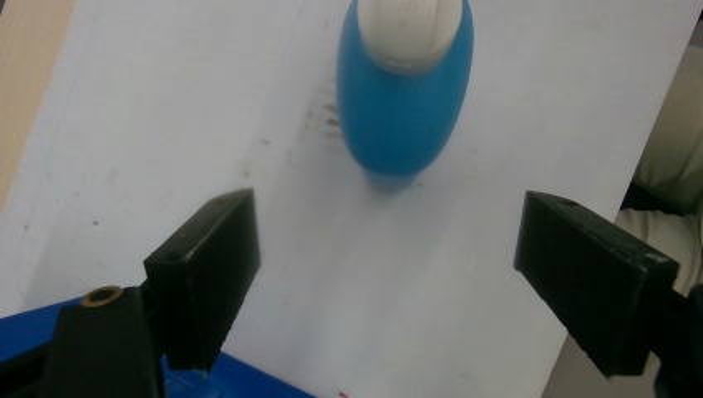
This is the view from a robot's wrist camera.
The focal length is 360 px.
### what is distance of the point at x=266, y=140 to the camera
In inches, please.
It's roughly 12.1 inches from the lens.

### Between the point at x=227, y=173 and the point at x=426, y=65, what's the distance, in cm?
Looks like 23.6 centimeters.

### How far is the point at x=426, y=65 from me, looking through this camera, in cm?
Close to 11.6 centimeters.

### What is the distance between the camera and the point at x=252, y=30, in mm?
I'd estimate 310 millimeters.

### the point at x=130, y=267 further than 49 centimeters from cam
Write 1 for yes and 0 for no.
0

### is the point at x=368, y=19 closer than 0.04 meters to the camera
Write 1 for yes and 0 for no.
0

